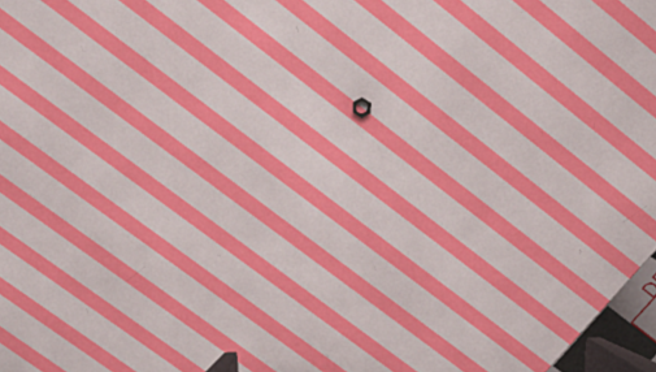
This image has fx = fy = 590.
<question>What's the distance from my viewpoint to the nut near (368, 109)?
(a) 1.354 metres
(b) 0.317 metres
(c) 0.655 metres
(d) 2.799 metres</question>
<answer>b</answer>
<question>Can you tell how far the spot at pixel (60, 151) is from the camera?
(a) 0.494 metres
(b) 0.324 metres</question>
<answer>b</answer>
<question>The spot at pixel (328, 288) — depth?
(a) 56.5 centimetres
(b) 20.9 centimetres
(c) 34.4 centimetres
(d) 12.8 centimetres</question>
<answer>c</answer>
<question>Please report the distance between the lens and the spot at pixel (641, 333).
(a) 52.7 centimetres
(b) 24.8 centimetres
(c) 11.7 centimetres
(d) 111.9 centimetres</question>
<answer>d</answer>
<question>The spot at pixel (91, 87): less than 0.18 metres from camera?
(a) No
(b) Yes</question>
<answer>a</answer>
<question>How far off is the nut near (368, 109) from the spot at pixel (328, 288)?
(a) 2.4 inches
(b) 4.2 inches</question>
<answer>b</answer>
